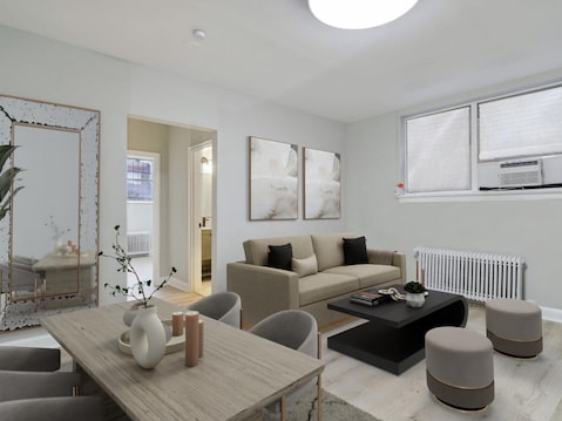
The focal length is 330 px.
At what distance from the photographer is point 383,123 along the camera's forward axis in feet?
17.1

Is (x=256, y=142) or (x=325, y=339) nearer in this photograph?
(x=325, y=339)

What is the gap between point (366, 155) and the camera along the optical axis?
17.9 feet

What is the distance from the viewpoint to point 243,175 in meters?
4.41

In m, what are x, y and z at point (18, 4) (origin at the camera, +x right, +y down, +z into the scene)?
(-1.95, -1.54, 2.52)

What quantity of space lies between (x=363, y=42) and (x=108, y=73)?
2479mm

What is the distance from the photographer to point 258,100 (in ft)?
15.0

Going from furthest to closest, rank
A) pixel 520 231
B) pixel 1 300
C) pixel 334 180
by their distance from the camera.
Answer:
pixel 334 180 > pixel 520 231 > pixel 1 300

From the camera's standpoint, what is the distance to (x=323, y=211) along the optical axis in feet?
17.7

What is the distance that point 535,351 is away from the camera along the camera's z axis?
2.62 m

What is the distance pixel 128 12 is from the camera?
2.58m

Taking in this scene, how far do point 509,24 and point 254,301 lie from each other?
335 cm

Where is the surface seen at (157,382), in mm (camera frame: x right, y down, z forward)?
(-446, 627, 1244)

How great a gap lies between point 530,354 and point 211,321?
2.53 metres

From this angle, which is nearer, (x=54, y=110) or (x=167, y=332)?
(x=167, y=332)

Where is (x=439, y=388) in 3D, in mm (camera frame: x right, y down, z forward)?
(979, 1096, 2047)

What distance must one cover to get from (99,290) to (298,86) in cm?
313

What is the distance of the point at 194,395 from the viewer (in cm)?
116

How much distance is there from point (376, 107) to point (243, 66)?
7.52 ft

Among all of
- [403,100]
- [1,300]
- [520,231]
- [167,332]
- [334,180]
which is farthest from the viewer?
[334,180]

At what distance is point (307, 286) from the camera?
3.31 meters

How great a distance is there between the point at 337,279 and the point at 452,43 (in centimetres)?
253

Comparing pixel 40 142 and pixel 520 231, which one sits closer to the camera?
pixel 40 142
